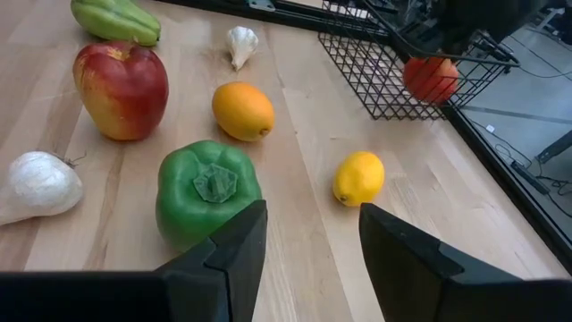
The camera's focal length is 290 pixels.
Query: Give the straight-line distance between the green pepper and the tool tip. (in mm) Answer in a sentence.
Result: The Euclidean distance from the gripper fingertips to the green pepper is 105 millimeters.
